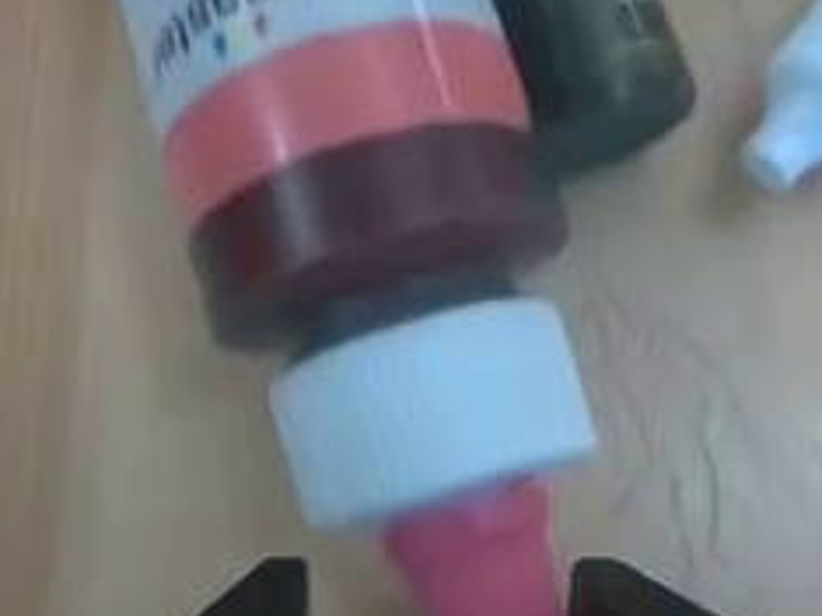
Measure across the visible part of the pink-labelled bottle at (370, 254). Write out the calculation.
Physical span: about 3.1 cm
Edges: (208, 306), (555, 196)
Span in the image = sqrt((555 - 208)^2 + (306 - 196)^2) = 364 px
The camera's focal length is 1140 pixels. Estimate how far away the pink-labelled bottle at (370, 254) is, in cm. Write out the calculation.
Distance = focal length * physical span / span in the image = 1140 * 3.1 / 364 = 9.7 cm
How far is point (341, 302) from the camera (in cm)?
9.5
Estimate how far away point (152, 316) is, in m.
0.12
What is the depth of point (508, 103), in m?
0.10
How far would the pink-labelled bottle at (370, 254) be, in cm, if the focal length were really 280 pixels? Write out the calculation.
Distance = focal length * physical span / span in the image = 280 * 3.1 / 364 = 2.4 cm
